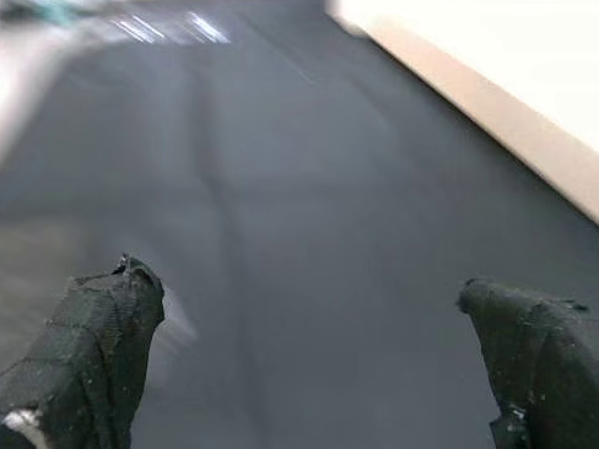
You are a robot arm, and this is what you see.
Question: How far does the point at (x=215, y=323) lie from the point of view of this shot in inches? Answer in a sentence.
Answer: The camera is 7.4 inches from the point at (x=215, y=323).

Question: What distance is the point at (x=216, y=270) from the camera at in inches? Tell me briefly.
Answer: About 8.4 inches from the camera.

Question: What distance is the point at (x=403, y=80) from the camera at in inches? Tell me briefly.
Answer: Around 16.3 inches.

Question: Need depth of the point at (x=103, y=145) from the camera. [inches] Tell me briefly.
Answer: Looks like 12.1 inches.

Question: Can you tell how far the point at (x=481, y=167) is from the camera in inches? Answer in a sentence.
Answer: It's roughly 11.5 inches from the lens.

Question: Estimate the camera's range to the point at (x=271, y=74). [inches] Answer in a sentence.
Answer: That's 16.5 inches.

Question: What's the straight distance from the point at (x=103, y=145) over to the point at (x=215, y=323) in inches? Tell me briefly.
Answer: Straight line: 6.8 inches.

